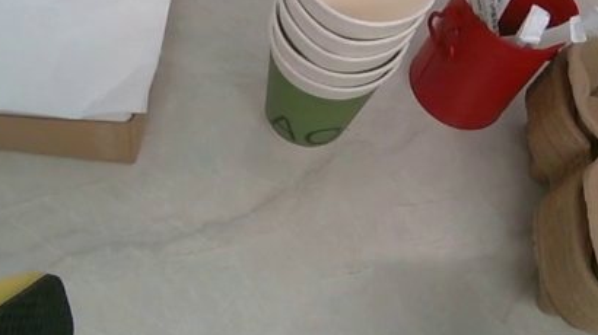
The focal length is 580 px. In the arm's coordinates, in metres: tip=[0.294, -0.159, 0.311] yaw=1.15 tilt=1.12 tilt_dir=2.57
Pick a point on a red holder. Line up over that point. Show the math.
Red holder: at (476, 63)
Where the gripper would land: below the picture
Error right in the picture: about 0.162 m
Error up in the picture: about 0.239 m
Picture right, in the arm's axes = (cos(yaw), sin(yaw)) = (cos(1.15), sin(1.15)) = (0.408, 0.913)
Picture up, in the arm's axes = (-sin(yaw), cos(yaw)) = (-0.913, 0.408)
Move = error right * picture right + error up * picture up = 0.162 * (0.408, 0.913) + 0.239 * (-0.913, 0.408) = (-0.152, 0.245) m
Goal = tip + move = (0.294, -0.159) + (-0.152, 0.245) = (0.142, 0.086) m
Length of the move = sqrt((-0.152)^2 + 0.245^2) = 0.288 m
Lined up already (within 0.02 m)? 0.288 >= 0.02, so no
